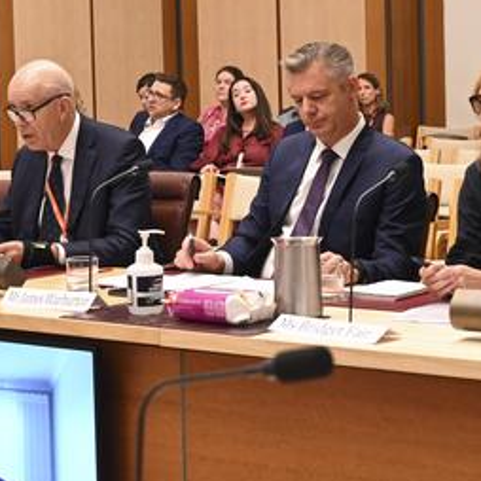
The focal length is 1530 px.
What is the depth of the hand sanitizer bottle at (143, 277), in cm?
360.5
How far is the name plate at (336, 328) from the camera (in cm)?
328.7
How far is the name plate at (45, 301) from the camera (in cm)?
373.4
